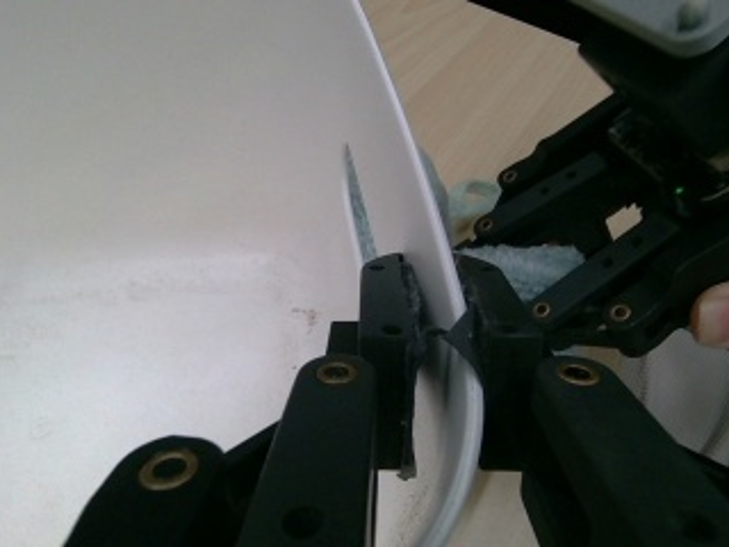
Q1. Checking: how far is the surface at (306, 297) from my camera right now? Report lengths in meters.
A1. 0.235

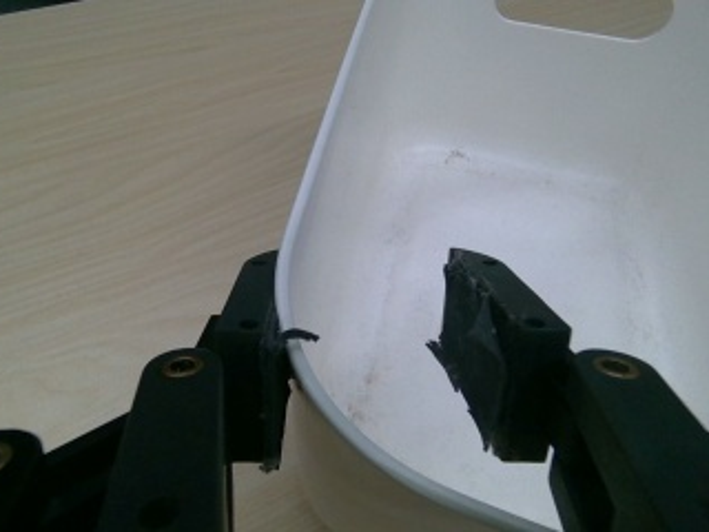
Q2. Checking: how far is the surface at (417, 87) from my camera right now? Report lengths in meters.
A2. 0.280

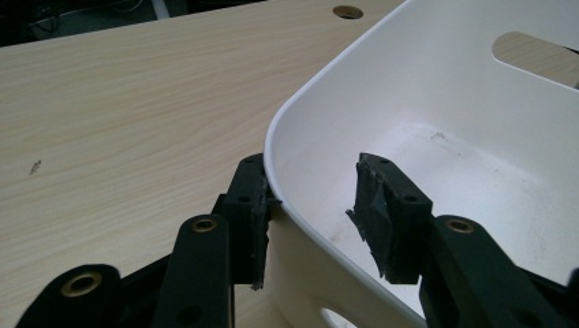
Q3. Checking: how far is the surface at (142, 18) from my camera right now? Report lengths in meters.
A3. 1.606

